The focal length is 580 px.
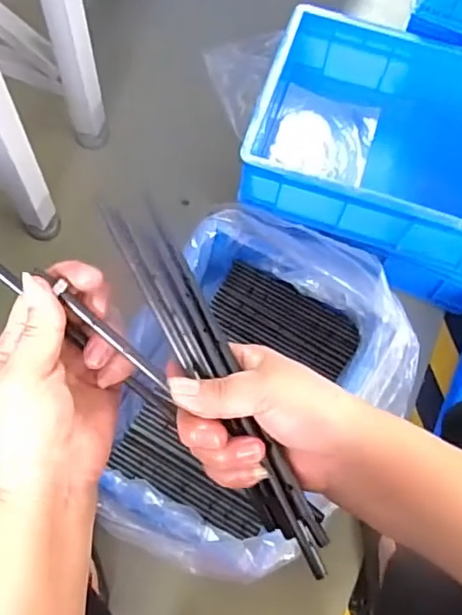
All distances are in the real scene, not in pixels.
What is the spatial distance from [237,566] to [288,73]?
2.519 ft

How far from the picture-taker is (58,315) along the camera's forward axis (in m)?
0.310

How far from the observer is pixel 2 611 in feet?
0.953

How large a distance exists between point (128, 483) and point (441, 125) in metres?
0.745

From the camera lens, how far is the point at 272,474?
32.9 centimetres

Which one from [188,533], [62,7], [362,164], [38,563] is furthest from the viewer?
[362,164]

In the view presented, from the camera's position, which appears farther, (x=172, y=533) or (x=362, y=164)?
(x=362, y=164)

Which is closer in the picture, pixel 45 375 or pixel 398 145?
pixel 45 375

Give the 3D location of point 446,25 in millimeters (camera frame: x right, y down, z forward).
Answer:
(324, -422, 938)

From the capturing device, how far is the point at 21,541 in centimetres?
29.9

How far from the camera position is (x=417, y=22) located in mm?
961

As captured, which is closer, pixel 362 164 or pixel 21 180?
pixel 21 180

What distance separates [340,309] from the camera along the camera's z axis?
2.676ft

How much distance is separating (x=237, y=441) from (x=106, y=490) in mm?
451

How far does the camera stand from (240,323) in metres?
0.883

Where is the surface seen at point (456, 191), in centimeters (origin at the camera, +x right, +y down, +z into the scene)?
(37.5, -18.9, 100.6)

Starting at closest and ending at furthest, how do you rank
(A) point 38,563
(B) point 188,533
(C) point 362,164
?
(A) point 38,563
(B) point 188,533
(C) point 362,164

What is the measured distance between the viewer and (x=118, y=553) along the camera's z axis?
0.771m

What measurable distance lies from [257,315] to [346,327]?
133 millimetres

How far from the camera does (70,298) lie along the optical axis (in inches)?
12.63

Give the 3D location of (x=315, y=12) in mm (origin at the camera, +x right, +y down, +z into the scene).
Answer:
(124, -436, 916)

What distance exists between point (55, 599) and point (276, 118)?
81.4 cm

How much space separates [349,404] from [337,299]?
0.491 meters
